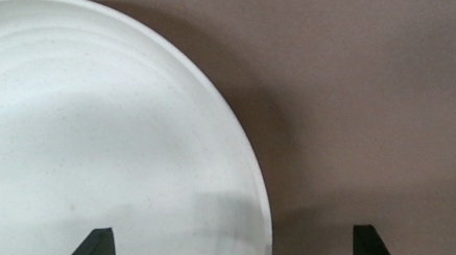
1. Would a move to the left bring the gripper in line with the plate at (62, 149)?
yep
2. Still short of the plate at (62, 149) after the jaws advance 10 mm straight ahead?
yep
